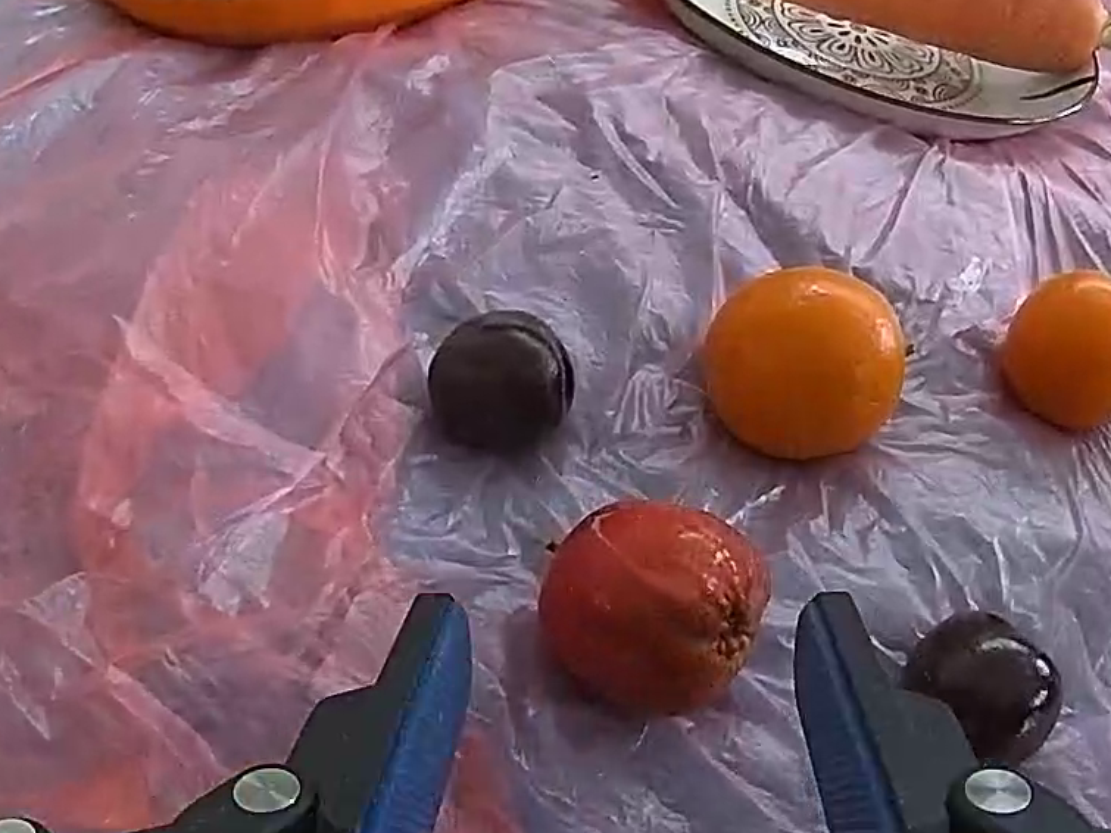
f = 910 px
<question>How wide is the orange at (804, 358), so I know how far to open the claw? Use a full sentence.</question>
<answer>In reality, the orange at (804, 358) is 41 millimeters wide.</answer>
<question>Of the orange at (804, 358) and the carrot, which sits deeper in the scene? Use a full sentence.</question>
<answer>Measured from the camera, the farther of the orange at (804, 358) and the carrot is the carrot.</answer>
